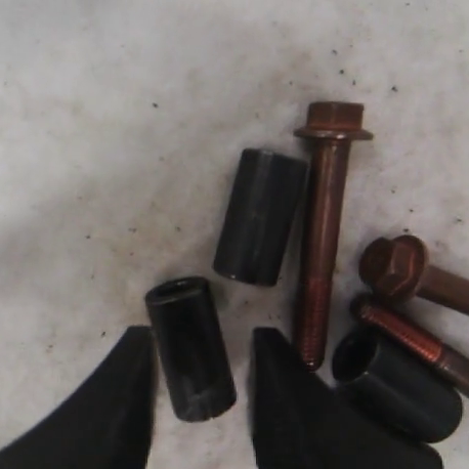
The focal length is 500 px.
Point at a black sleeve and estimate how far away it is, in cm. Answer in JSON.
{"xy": [190, 349], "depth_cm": 12.8}
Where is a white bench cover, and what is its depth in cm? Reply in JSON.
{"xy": [19, 150], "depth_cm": 13.0}
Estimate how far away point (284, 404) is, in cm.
8.5
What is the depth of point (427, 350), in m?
0.144
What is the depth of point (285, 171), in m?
0.126
